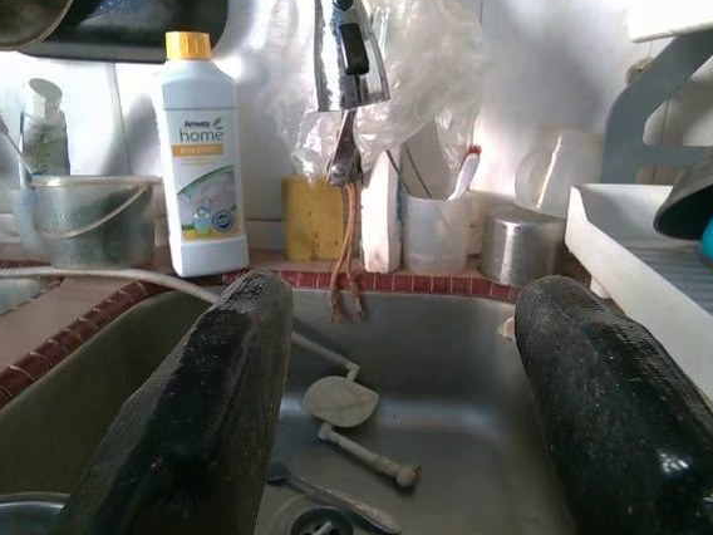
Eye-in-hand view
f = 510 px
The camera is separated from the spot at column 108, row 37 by 0.504 m.
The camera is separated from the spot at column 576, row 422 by 0.074 m.
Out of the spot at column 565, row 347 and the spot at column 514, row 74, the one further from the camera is the spot at column 514, row 74.
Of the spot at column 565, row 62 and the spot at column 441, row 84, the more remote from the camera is the spot at column 565, row 62.
